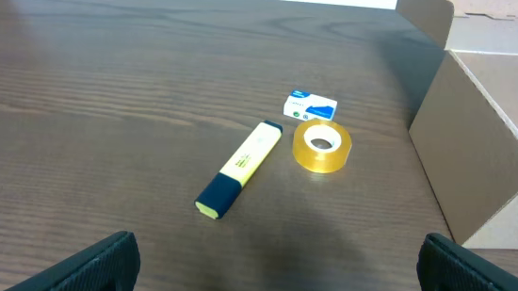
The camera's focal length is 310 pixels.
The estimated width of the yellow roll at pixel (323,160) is 0.053 m.
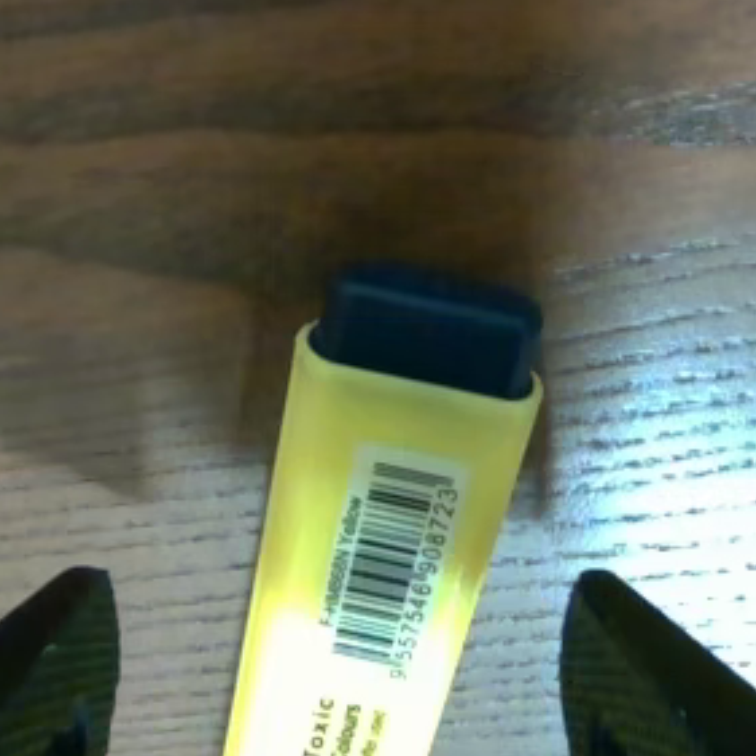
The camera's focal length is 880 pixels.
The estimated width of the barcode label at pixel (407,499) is 0.010 m.
